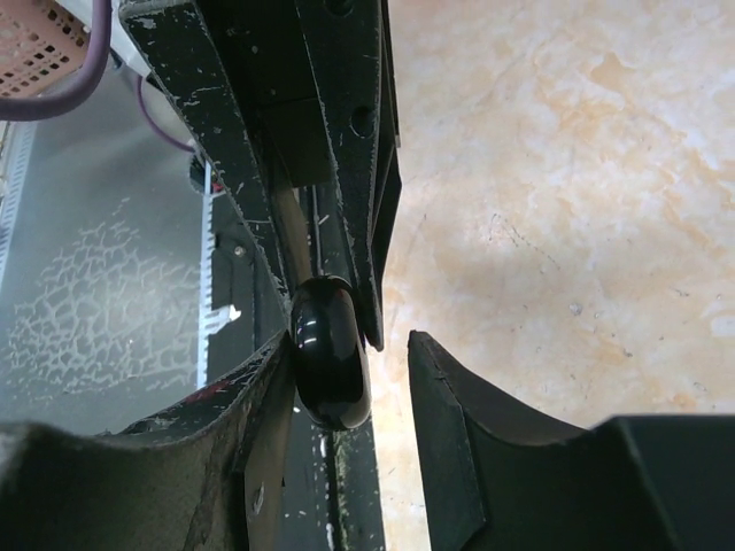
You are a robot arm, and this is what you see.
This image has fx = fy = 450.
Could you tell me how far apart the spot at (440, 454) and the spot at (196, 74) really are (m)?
About 0.117 m apart.
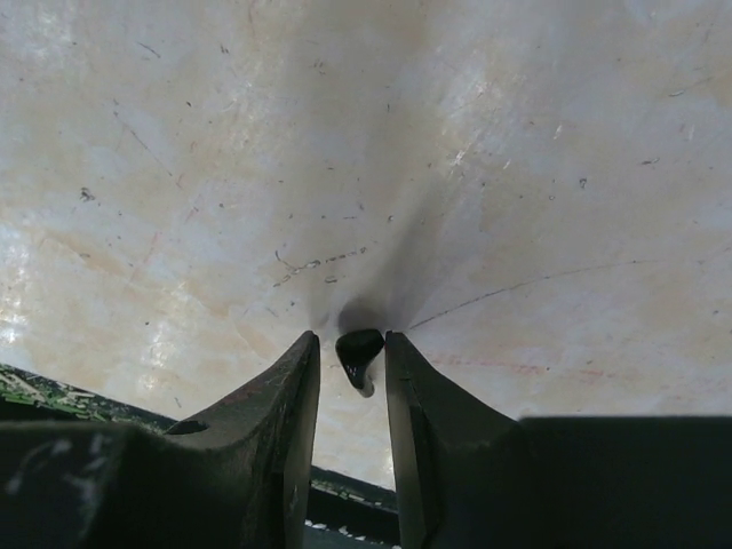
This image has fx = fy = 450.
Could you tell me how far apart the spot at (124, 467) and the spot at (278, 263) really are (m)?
About 0.109 m apart.
